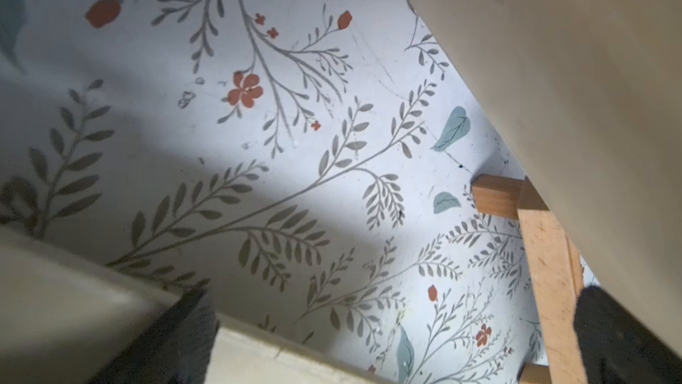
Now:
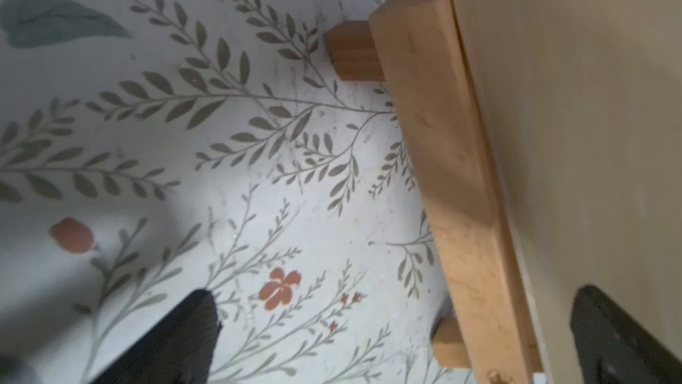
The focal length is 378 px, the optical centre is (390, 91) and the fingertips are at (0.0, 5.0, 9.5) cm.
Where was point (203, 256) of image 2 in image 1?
[462, 311]
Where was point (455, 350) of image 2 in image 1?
out of view
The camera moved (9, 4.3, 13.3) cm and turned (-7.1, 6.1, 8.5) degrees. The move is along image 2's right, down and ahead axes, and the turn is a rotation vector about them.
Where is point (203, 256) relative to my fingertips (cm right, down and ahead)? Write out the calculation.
Same point in image 1: (462, 311)
Lens distortion: small
Corrected for the turn = (462, 311) rotated by (7.1, -6.1, -8.5) degrees = (444, 240)
Shift in x = 444 - 203 = 241 px
Pixels from centre = 444 - 390 = 54 px
Depth = (focal length × move right - pixels from centre × move ahead) / shift = (378 × 9 - 54 × 13.3) / 241 = (3402 - 718.2) / 241 = 2683.8 / 241 = 11.1 cm
Right of the camera ≈ -5.5 cm
Down from the camera ≈ 4.5 cm
Offset = (right, down, depth) - fingertips = (-5.5, 4.5, 11.1) - (0.0, 5.0, 9.5) = (-5.5, -0.5, 1.6) cm
Between the fingers? no
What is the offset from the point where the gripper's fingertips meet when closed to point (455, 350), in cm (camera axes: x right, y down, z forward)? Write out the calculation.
Same point in image 1: out of view, so can't triangulate
Depth by eye ≈ 19.0 cm
Right of the camera ≈ 3.2 cm
Down from the camera ≈ 12.1 cm
Offset = (right, down, depth) - fingertips = (3.2, 12.1, 19.0) - (0.0, 5.0, 9.5) = (3.2, 7.1, 9.5) cm
Between the fingers? no
